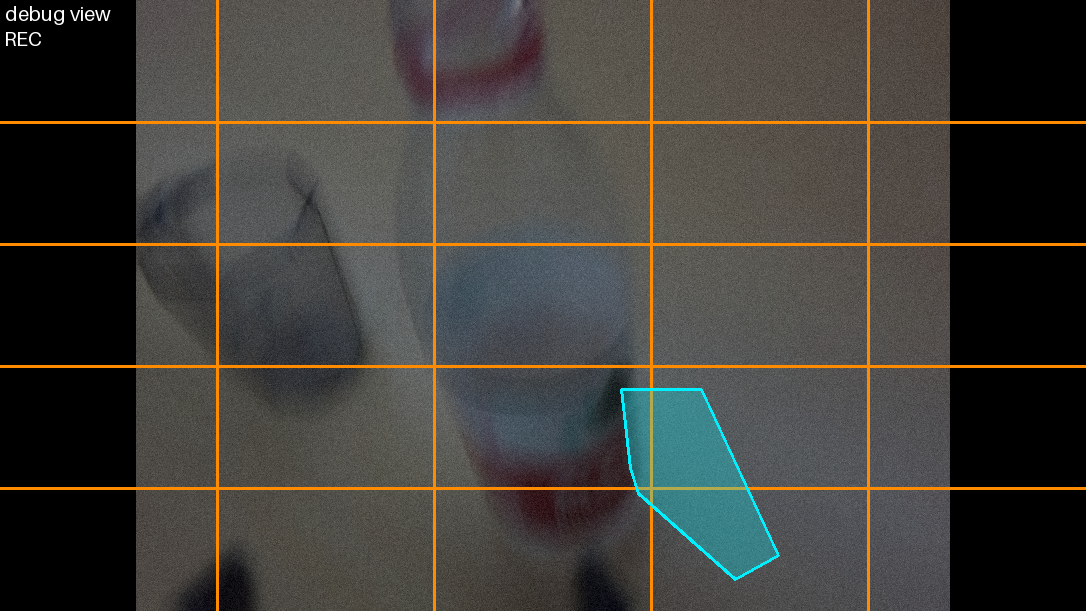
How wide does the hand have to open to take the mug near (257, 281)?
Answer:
7.3 cm
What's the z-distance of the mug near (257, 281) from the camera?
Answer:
29.1 cm
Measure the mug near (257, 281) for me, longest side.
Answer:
11.8 cm
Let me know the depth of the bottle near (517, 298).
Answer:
17.0 cm
